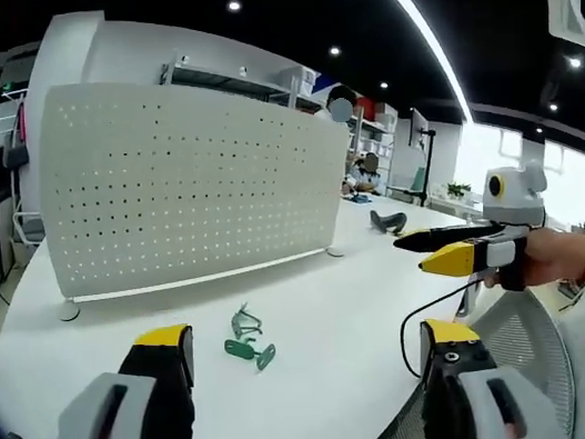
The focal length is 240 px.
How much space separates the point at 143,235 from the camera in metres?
0.35

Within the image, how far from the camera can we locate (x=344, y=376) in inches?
10.41

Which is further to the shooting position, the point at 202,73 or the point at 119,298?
the point at 202,73

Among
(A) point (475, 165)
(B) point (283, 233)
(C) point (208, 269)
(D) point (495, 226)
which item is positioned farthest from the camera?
(A) point (475, 165)

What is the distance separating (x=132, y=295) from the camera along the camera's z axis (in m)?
0.35

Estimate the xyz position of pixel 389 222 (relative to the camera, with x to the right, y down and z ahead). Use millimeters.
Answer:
(432, 16, 993)

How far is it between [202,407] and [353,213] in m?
1.16

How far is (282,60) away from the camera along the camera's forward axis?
9.754ft

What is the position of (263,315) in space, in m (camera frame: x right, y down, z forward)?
(-0.051, 0.167, 0.386)

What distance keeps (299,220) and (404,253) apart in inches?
16.07

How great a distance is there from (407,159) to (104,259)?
563.4cm

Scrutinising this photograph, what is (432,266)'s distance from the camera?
0.17 meters

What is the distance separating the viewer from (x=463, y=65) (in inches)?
92.68

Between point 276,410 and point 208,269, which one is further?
point 208,269

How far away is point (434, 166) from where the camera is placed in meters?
4.84

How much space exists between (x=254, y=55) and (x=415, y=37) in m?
2.29

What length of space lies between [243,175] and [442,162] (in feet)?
18.87

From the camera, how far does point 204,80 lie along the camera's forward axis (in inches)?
83.94

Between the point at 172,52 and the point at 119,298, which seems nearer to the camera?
the point at 119,298

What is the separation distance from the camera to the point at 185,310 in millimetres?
358

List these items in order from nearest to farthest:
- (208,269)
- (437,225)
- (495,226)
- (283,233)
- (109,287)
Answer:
1. (495,226)
2. (109,287)
3. (208,269)
4. (283,233)
5. (437,225)

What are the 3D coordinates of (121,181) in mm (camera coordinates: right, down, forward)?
(-279, -60, 305)

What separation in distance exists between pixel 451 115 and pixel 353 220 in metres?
5.39
